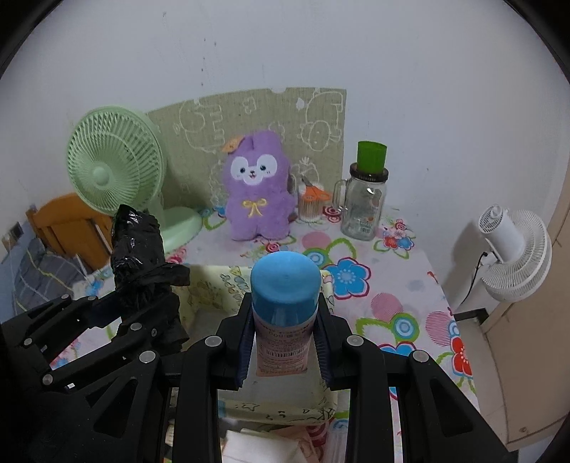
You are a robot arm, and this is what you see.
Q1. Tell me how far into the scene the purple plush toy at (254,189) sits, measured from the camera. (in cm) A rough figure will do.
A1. 40 cm

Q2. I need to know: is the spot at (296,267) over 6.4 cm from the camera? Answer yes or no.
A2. yes

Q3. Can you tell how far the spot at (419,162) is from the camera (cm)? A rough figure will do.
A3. 44 cm

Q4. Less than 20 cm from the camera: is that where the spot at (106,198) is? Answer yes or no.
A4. no

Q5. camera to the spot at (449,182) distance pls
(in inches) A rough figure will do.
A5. 18 in

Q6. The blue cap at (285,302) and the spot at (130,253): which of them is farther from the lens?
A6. the spot at (130,253)

